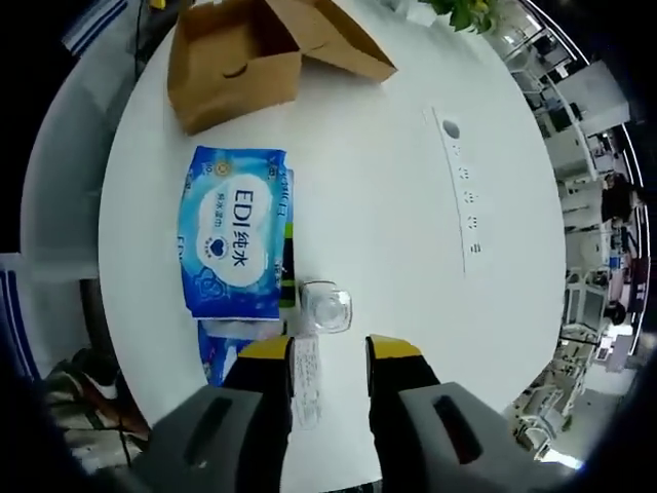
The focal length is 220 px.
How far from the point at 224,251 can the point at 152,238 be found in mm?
126

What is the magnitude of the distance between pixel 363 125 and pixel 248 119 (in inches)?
6.18

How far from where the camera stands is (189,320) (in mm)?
210

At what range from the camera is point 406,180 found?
0.272 metres

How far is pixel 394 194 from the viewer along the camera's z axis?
10.51 inches

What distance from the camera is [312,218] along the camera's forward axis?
0.246m

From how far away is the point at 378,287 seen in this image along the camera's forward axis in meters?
0.254

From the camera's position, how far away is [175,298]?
208 millimetres

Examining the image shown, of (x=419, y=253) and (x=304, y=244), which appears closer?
(x=304, y=244)

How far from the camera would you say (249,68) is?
160mm

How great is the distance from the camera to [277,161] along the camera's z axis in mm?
203

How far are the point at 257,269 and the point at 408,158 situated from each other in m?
0.244

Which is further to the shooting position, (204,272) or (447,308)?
(447,308)

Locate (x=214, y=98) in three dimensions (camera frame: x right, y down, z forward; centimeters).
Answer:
(-13.0, -16.3, 17.8)

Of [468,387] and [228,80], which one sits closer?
[228,80]

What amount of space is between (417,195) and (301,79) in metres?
0.244

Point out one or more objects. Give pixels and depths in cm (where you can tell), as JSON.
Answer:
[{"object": "small clear bottle", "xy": [326, 306]}, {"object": "box", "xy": [238, 57]}, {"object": "wipes pack", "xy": [234, 247], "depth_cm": 19.2}, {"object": "socket strip", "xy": [458, 185], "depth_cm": 29.0}]

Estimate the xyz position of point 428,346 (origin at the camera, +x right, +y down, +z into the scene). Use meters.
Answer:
(0.143, 0.150, 0.262)
